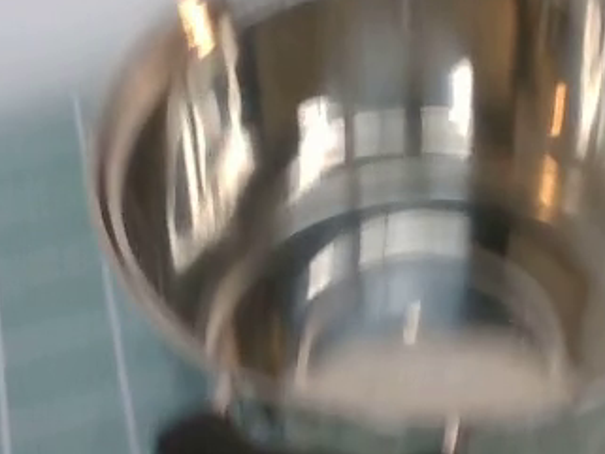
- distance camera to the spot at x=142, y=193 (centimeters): 42.5
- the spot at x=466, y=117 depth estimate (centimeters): 53.1
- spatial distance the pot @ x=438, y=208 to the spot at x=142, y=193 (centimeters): 17.3
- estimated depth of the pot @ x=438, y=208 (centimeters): 54.6
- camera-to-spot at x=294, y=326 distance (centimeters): 50.9
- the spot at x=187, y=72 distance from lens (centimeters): 45.9
